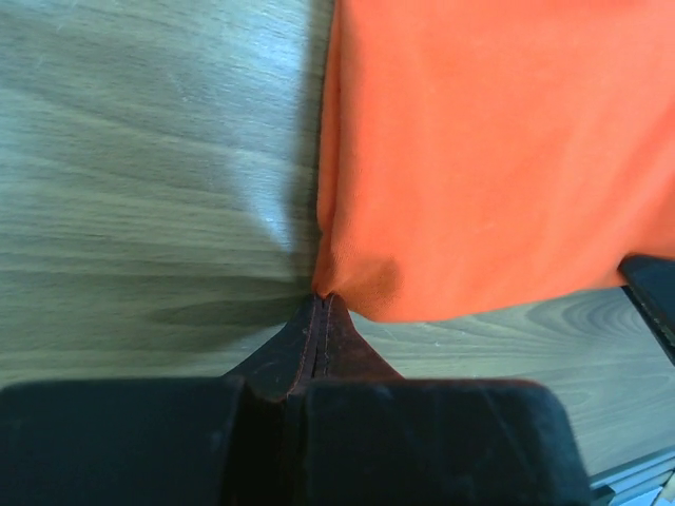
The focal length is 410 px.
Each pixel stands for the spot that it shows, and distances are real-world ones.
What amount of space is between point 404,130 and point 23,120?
0.10 m

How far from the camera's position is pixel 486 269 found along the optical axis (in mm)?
172

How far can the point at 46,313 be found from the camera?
0.359 feet

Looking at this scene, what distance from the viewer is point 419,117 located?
0.425 ft

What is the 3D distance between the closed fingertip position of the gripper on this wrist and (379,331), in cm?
3.6

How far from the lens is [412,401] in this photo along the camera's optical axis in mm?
33

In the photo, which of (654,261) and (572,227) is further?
(654,261)

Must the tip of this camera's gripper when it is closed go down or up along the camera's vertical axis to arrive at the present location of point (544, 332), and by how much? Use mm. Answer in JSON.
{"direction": "down", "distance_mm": 27}

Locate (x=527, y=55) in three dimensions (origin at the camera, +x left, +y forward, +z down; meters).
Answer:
(-0.064, 0.139, -0.069)

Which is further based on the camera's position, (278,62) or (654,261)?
(654,261)

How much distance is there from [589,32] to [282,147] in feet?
0.40

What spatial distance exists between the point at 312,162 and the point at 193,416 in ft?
0.34

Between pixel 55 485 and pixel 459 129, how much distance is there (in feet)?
0.46

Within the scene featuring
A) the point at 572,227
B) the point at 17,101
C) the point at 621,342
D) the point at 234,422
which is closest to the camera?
the point at 234,422

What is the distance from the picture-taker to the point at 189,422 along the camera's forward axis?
0.03 metres

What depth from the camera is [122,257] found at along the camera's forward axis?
11.3cm

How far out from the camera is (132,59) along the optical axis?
3.74 inches

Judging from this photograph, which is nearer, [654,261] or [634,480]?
[654,261]

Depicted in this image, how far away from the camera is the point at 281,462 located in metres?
0.06

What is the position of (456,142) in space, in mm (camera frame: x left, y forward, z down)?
(-40, 141, -40)

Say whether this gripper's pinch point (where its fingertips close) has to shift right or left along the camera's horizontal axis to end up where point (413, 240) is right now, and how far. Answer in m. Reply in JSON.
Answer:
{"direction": "right", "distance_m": 0.032}

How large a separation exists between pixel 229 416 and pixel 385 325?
0.14m

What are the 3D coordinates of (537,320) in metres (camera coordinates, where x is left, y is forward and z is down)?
(-0.112, 0.232, 0.035)

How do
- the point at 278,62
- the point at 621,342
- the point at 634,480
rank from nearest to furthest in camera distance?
the point at 278,62
the point at 621,342
the point at 634,480

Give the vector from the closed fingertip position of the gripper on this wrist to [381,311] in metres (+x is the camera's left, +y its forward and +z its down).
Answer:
(-0.021, 0.004, 0.003)

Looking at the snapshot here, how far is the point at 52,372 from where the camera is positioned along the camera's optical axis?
117mm

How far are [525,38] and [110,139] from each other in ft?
0.43
